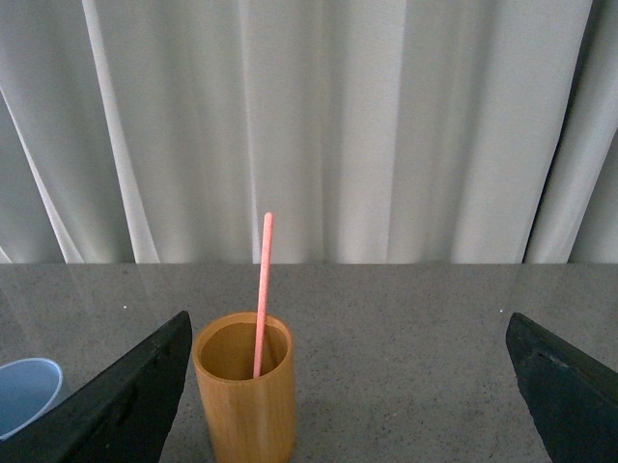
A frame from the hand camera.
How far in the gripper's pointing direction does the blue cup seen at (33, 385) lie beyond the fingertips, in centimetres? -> 14.3 centimetres.
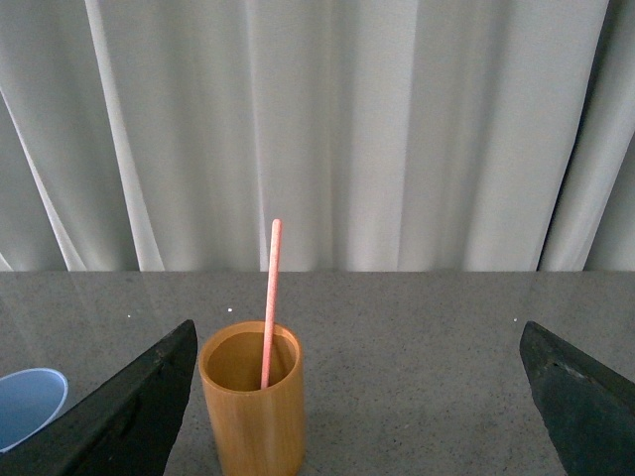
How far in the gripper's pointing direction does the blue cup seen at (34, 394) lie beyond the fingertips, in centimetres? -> 14.6 centimetres.
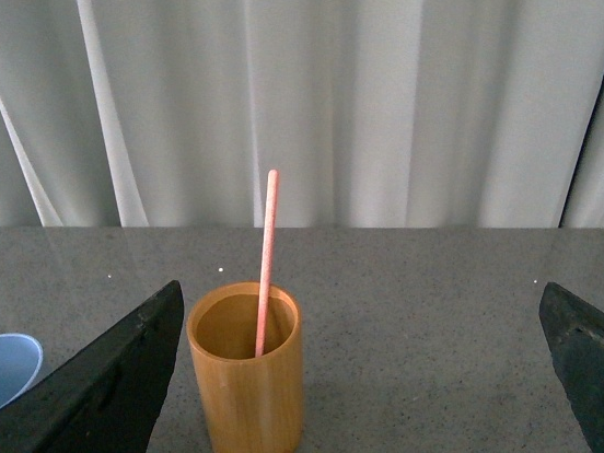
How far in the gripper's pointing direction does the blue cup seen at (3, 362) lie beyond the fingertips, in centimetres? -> 14.5 centimetres.
